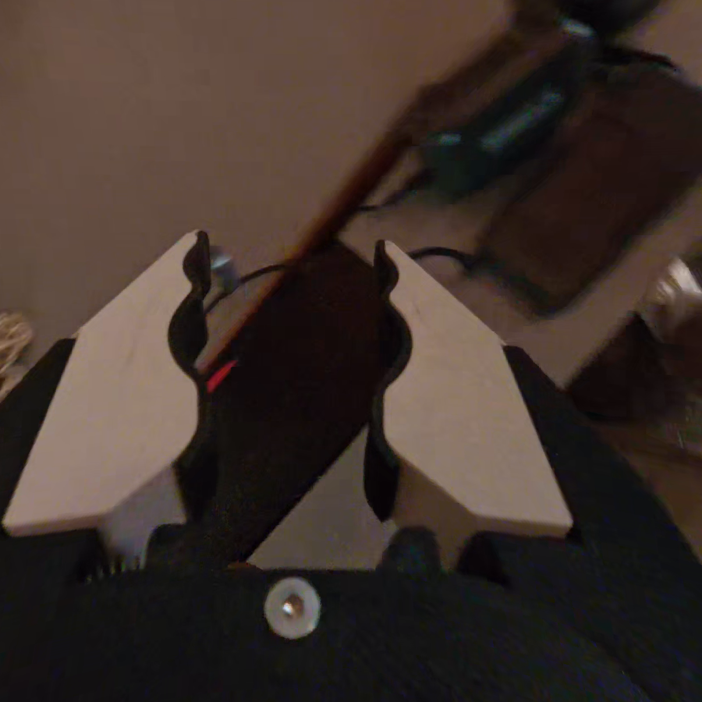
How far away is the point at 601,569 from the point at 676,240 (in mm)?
254

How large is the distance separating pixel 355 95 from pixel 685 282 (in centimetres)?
73.8

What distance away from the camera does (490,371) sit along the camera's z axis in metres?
0.091

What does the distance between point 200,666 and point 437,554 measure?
0.030 metres

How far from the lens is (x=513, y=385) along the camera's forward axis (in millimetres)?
89

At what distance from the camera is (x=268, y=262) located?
1.072ft

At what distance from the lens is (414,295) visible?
108mm

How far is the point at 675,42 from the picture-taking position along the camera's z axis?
0.260 meters

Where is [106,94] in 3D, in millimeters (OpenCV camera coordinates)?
(-220, -233, 372)

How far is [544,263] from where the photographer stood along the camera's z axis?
0.258 metres

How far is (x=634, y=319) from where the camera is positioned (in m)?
0.894

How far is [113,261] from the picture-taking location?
36.5 centimetres

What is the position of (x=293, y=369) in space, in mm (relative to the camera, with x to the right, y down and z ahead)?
(-42, 10, 321)

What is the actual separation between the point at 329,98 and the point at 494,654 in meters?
0.338

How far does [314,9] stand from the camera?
12.51 inches

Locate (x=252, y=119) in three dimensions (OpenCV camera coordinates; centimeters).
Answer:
(-7.7, -17.9, 33.2)
